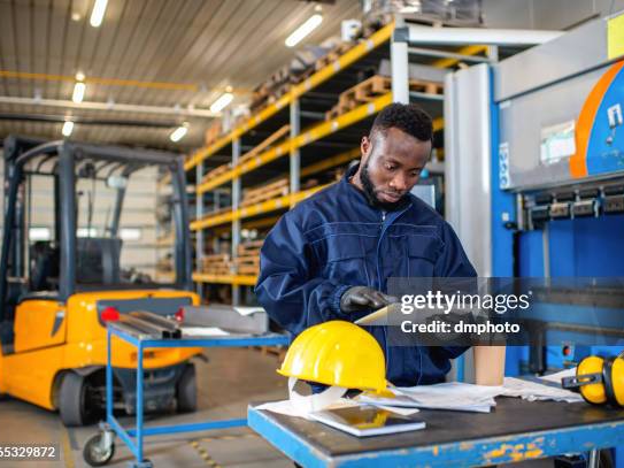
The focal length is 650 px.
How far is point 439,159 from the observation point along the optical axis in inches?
275

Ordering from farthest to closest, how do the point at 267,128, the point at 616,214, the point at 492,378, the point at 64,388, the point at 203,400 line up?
the point at 267,128, the point at 203,400, the point at 64,388, the point at 616,214, the point at 492,378

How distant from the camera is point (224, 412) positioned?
235 inches

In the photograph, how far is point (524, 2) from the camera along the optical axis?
219 inches

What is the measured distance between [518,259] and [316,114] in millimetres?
4211

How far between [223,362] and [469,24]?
5.45 m

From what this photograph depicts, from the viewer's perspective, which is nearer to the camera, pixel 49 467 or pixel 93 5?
pixel 49 467

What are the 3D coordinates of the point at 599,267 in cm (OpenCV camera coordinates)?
(166, 19, 375)

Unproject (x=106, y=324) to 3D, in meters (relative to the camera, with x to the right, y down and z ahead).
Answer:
(-1.62, 0.72, 5.18)

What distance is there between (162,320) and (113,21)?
7892 millimetres

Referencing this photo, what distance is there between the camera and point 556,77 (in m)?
3.41

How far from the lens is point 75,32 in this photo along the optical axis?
11461mm

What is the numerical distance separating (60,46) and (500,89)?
10.4m

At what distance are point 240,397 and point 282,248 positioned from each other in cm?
495

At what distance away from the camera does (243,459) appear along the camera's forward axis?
4.56 m

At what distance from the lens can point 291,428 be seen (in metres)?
1.46

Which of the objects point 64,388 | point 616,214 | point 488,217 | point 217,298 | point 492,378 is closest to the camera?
point 492,378

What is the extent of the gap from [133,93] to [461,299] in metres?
14.7

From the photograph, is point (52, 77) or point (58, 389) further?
point (52, 77)

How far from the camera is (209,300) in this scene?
42.8 ft

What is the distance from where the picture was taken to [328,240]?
2052mm

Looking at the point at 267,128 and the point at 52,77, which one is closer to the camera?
the point at 267,128

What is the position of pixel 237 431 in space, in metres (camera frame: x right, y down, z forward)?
(-0.61, 1.61, 5.35)
